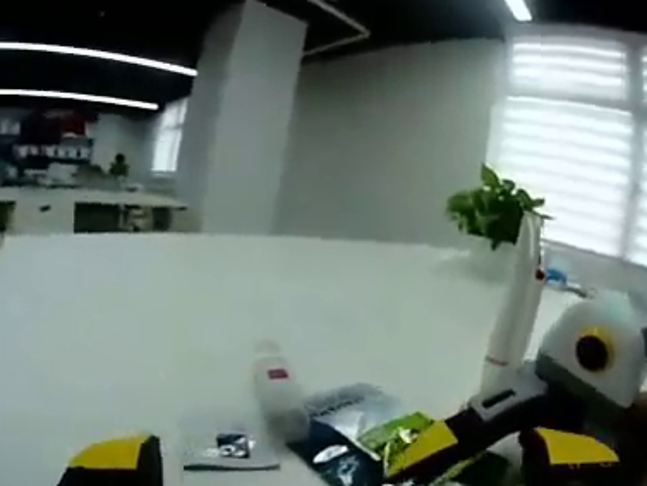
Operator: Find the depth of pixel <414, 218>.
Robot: Seen from the camera, pixel <414, 218> lies at a depth of 3154 mm.
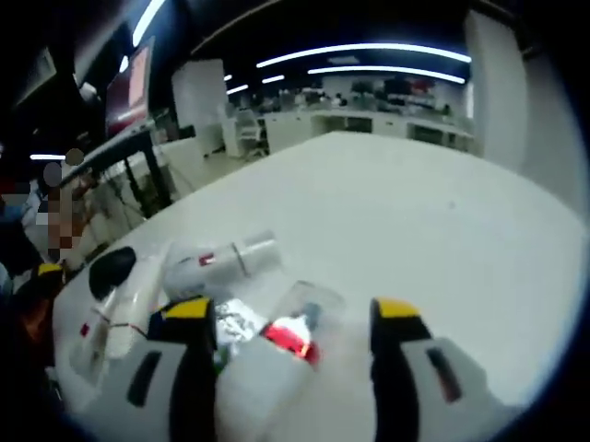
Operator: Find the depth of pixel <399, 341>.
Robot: Seen from the camera, pixel <399, 341> lies at a depth of 62 mm.
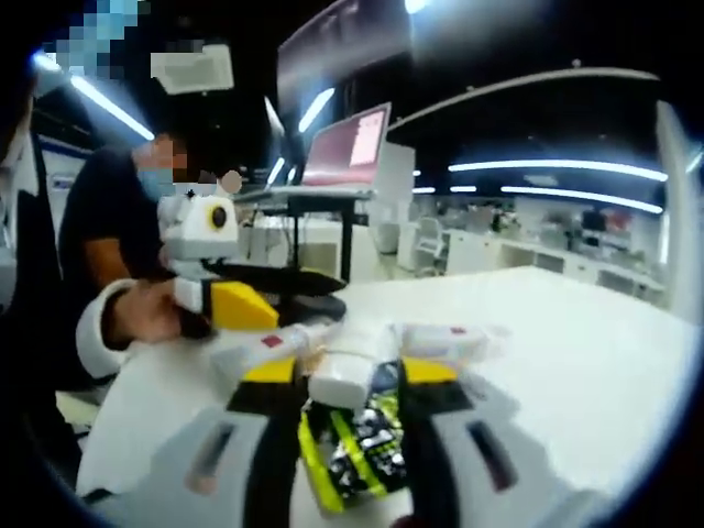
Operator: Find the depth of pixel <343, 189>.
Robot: Seen from the camera, pixel <343, 189> lies at a depth of 459 mm.
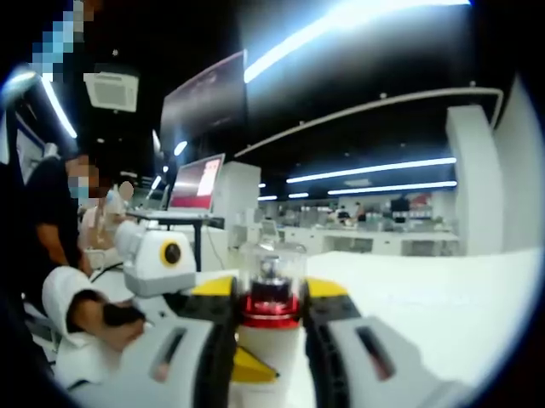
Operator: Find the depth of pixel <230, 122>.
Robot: Seen from the camera, pixel <230, 122> lies at a depth of 616 mm.
